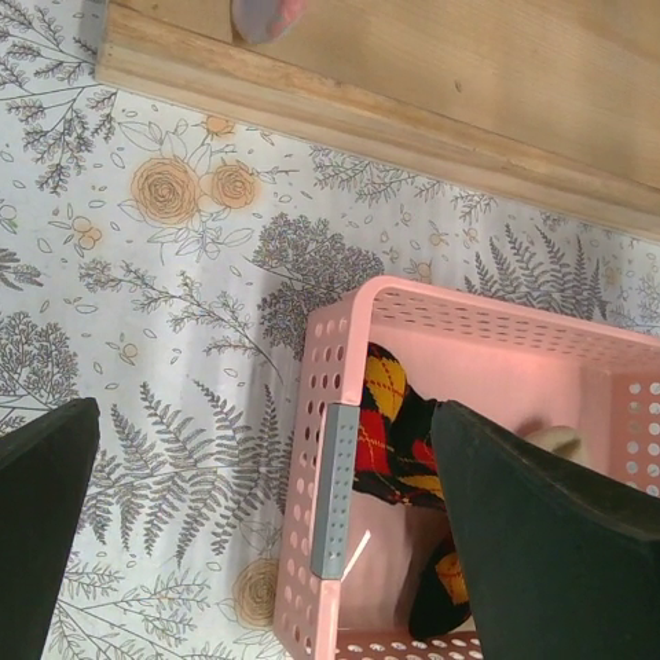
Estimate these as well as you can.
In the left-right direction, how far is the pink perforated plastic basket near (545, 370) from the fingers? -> Right 0.200 m
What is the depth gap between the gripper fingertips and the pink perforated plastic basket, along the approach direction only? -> Roughly 0.178 m
